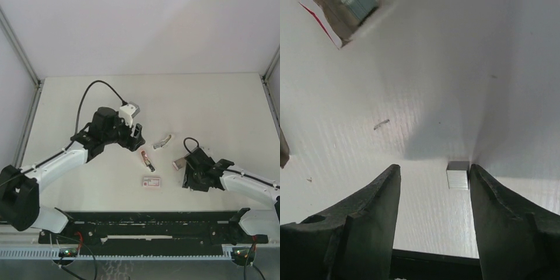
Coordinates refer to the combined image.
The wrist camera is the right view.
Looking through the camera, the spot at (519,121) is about 13 centimetres away.
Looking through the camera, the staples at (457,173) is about 15 centimetres away.
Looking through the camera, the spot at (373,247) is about 8 centimetres away.
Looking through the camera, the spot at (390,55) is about 13 centimetres away.
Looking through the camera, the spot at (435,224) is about 18 centimetres away.
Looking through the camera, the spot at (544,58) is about 11 centimetres away.
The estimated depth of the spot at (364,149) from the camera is 16 centimetres.
